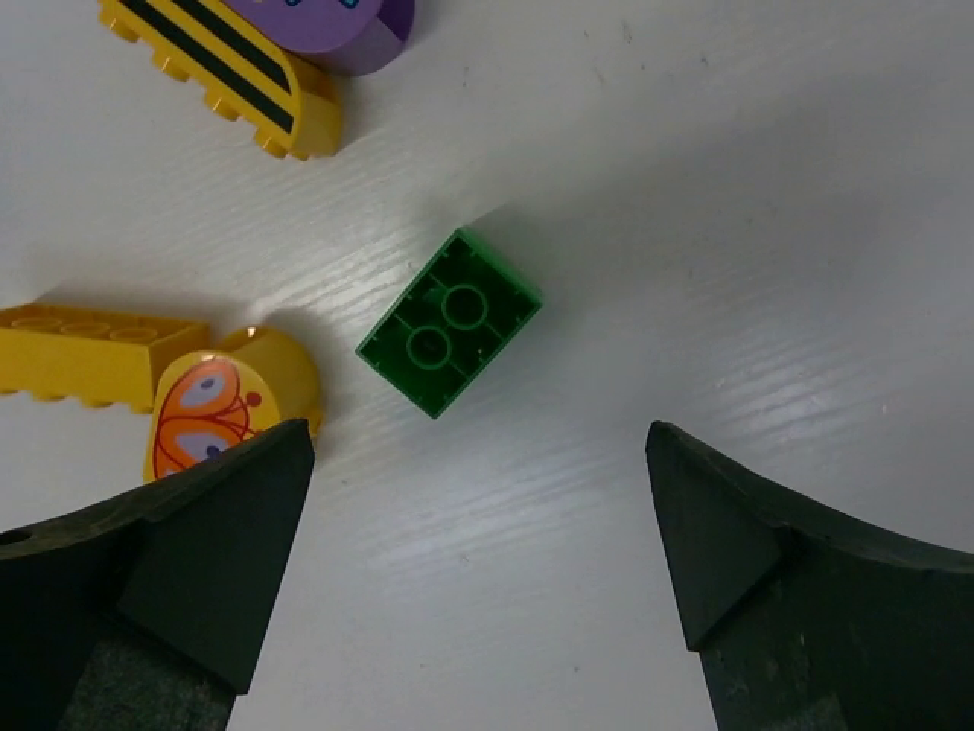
how far r the fingers from the small plastic purple brick
Answer: ~103 millimeters
how far r the fingers from the green lego
Answer: ~43 millimeters
